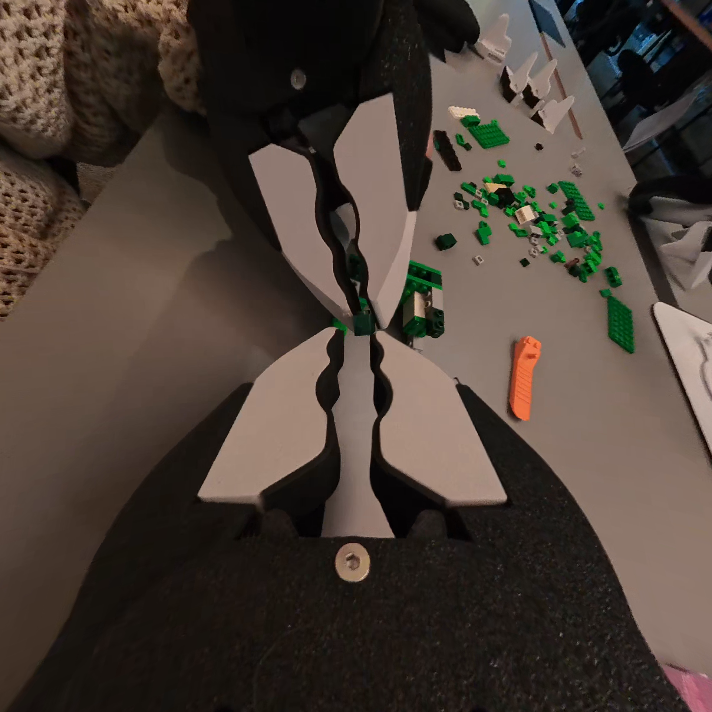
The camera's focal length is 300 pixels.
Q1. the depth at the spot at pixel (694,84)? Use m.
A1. Roughly 2.246 m.

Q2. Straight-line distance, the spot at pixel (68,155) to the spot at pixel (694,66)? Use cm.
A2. Roughly 385.9 cm.

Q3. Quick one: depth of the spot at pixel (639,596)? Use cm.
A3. Roughly 20.3 cm.

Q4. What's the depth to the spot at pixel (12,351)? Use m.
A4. Roughly 0.126 m.

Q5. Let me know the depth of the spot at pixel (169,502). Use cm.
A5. Roughly 6.1 cm.

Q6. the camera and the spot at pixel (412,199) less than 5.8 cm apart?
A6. No.

